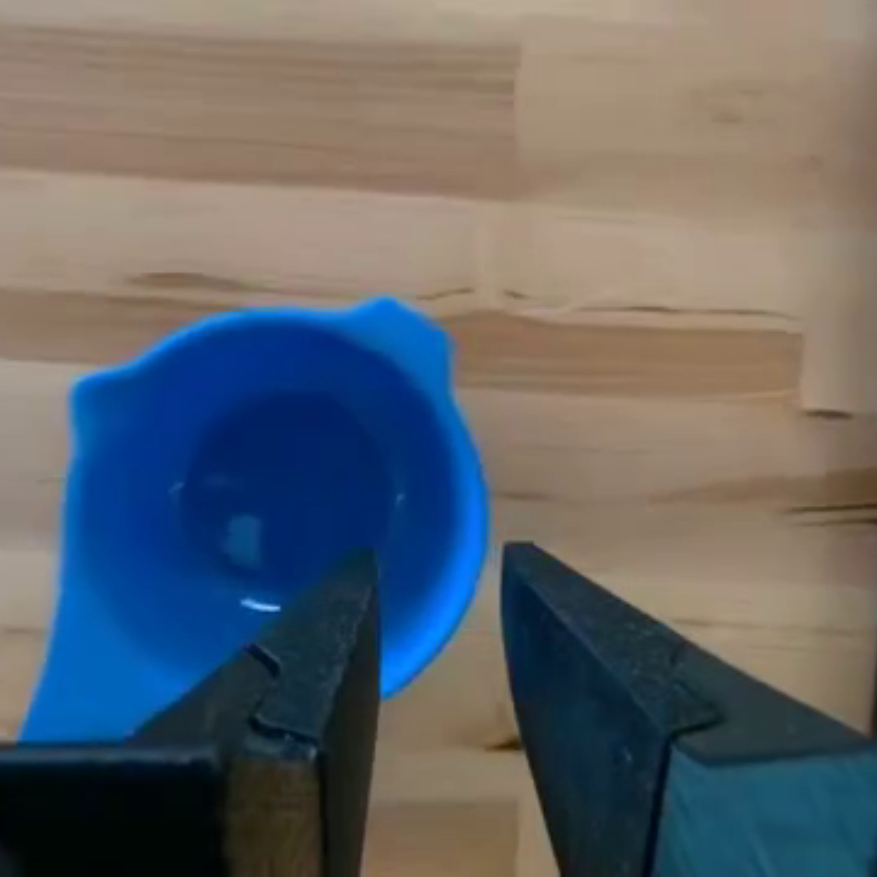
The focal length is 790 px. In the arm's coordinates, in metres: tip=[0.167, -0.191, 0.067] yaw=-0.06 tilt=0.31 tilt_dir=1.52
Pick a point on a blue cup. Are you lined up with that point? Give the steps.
Blue cup: pixel (274, 454)
Where the gripper would land: (427, 524)
Offset right in the image ≈ -0.033 m
Offset up in the image ≈ 0.012 m
Image right, in the arm's axes = (cos(yaw), sin(yaw)) = (cos(-0.06), sin(-0.06)) = (0.998, -0.060)
Image up, in the arm's axes = (-sin(yaw), cos(yaw)) = (0.060, 0.998)
Move = offset right × image right + offset up × image up = -0.033 × (0.998, -0.060) + 0.012 × (0.060, 0.998) = (-0.032, 0.014) m
Goal = tip + move = (0.167, -0.191) + (-0.032, 0.014) = (0.135, -0.177) m
Length of the move = √((-0.032)² + 0.014²) = 0.035 m
Lined up (within 0.02 m)? 0.035 ≥ 0.02, so no
